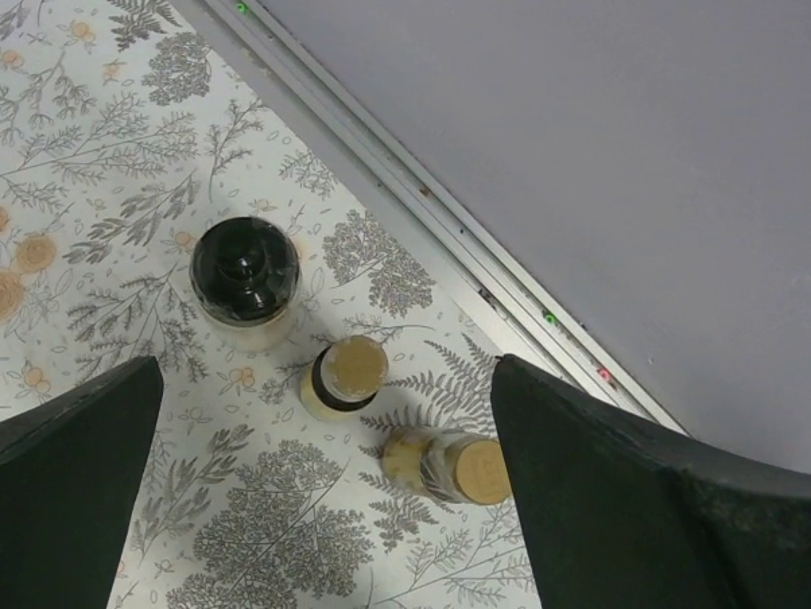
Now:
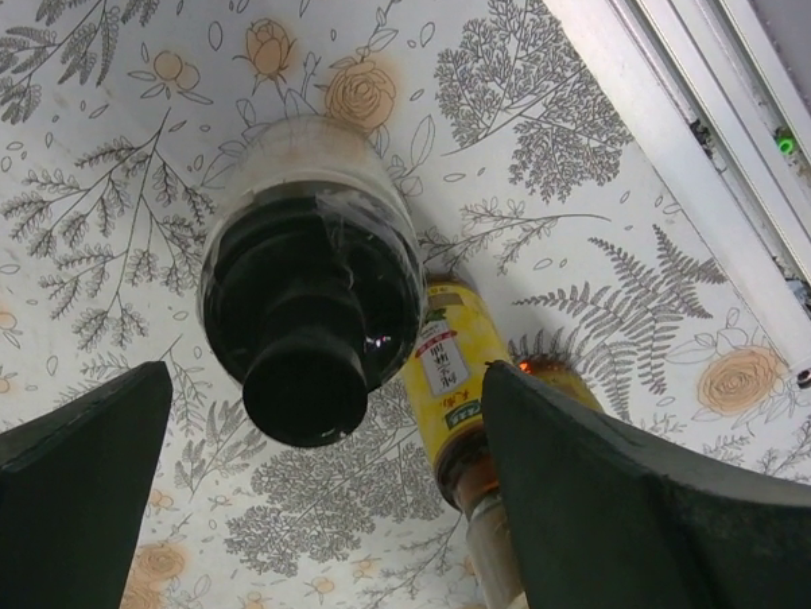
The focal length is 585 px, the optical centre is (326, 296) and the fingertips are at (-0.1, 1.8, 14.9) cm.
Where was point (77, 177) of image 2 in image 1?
[119, 293]
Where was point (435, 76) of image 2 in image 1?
[322, 248]
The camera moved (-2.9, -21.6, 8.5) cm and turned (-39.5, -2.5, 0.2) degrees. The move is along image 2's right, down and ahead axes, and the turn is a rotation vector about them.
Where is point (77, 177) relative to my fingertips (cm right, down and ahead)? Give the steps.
Match in image 1: (119, 293)
Lens distortion: small
Without the rotation = (119, 293) rotated by (39.5, 2.5, -0.2) degrees = (91, -186)
Disparity in y = -186 - 177 = -363 px
Pixels from centre = -186 - 296 = -482 px
Depth = (focal length * move down - pixels from centre * move ahead) / disparity = (585 * (-21.6) - (-482) * 8.5) / (-363) = (-12636 - (-4097)) / (-363) = -8539 / (-363) = 23.5 cm
Right of the camera = (x - centre x) * depth / focal length = (77 - 326) * 23.5 / 585 = -10.0 cm
Down from the camera = (y - centre y) * depth / focal length = (177 - 296) * 23.5 / 585 = -4.8 cm
From the fingertips = (right, down, depth) - fingertips = (-10.0, -4.8, 23.5) - (-0.1, 1.8, 14.9) = (-9.9, -6.6, 8.6) cm
Between the fingers? no
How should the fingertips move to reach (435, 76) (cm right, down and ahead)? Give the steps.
Match in image 1: (322, 248)
Lens distortion: small
Without the rotation = (322, 248) rotated by (39.5, 2.5, -0.2) degrees = (351, -273)
Disparity in y = -273 - 76 = -349 px
Pixels from centre = -273 - 296 = -569 px
Depth = (focal length * move down - pixels from centre * move ahead) / disparity = (585 * (-21.6) - (-569) * 8.5) / (-349) = (-12636 - (-4836.5)) / (-349) = -7799.5 / (-349) = 22.3 cm
Right of the camera = (x - centre x) * depth / focal length = (435 - 326) * 22.3 / 585 = 4.2 cm
Down from the camera = (y - centre y) * depth / focal length = (76 - 296) * 22.3 / 585 = -8.4 cm
From the fingertips = (right, down, depth) - fingertips = (4.2, -8.4, 22.3) - (-0.1, 1.8, 14.9) = (4.3, -10.2, 7.4) cm
Between the fingers? no
